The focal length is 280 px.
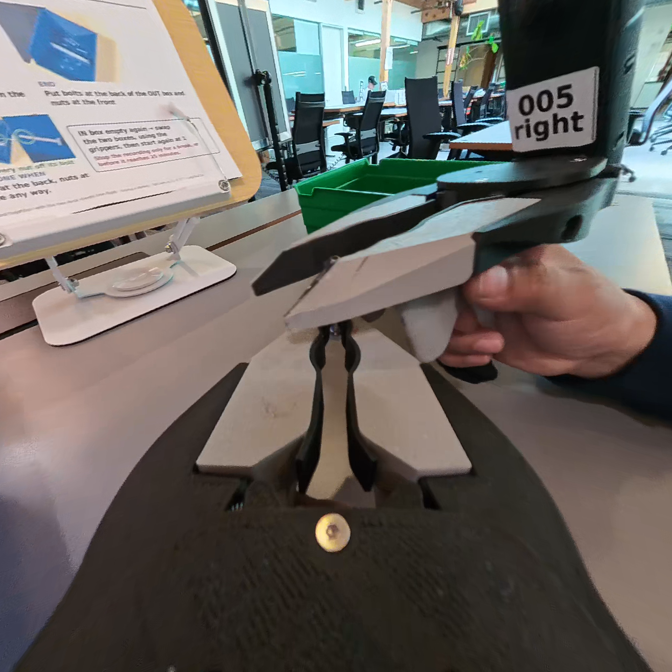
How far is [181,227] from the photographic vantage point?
382 millimetres

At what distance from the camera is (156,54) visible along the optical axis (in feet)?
0.95

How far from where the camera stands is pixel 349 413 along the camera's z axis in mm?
77

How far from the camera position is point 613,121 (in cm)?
12.2

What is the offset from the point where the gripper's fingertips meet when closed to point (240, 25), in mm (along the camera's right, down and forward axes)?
(-233, -747, 539)

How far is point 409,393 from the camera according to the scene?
0.08 m

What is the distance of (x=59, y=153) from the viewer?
0.784 feet

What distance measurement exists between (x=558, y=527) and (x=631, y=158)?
20.632ft

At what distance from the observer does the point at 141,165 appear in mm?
275

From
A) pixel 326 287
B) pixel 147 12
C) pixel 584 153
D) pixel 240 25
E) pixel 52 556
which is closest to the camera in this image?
pixel 326 287

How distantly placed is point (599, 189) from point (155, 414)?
294mm

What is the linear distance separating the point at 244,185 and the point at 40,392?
0.971 feet

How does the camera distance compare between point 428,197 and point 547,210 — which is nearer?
point 547,210

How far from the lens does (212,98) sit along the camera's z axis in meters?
0.33

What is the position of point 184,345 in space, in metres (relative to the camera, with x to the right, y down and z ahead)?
(-0.156, 0.010, 0.290)

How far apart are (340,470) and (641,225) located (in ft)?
2.05

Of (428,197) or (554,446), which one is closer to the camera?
(428,197)

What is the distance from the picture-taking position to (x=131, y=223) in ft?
0.87

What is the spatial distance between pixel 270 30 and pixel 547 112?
1017 millimetres

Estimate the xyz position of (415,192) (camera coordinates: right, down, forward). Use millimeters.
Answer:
(46, -83, 163)

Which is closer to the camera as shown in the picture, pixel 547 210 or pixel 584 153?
pixel 547 210

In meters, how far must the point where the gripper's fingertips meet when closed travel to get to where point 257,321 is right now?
0.18

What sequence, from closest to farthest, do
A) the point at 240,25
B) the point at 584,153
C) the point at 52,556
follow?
the point at 584,153 < the point at 52,556 < the point at 240,25

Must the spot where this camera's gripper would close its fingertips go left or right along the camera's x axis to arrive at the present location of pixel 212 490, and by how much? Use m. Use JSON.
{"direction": "left", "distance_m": 0.025}

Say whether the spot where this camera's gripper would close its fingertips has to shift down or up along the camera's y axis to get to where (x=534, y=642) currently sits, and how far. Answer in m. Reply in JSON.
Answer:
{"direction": "down", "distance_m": 0.057}

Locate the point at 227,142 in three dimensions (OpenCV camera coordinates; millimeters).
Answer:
(-128, -229, 334)

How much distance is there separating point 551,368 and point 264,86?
0.97m
